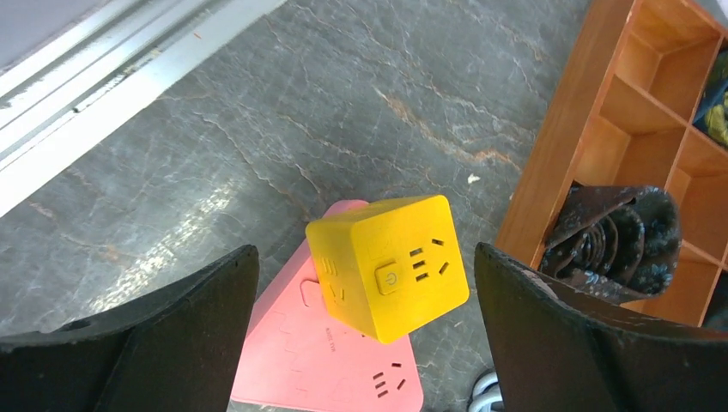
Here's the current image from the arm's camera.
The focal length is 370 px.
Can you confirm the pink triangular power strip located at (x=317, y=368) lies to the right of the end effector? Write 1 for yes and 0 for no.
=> 0
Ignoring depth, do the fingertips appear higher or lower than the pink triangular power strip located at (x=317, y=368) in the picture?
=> In the picture, the fingertips appear higher than the pink triangular power strip located at (x=317, y=368).
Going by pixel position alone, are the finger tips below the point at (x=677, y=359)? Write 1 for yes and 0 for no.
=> 0.
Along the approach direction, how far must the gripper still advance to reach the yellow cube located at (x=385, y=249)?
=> 13 millimeters more.
